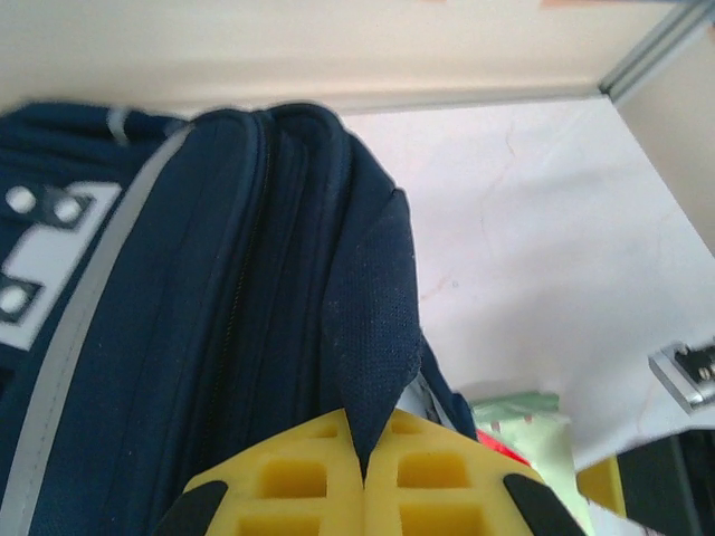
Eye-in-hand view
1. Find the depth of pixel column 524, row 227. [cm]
50.6 centimeters.
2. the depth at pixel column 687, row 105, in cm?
63.9 centimeters.
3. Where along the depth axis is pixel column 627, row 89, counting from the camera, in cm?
69.6 centimeters.
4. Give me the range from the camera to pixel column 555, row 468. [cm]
37.7 centimeters.
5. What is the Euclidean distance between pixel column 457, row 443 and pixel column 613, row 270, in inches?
21.0 inches.
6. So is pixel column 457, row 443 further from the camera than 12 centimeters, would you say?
No.
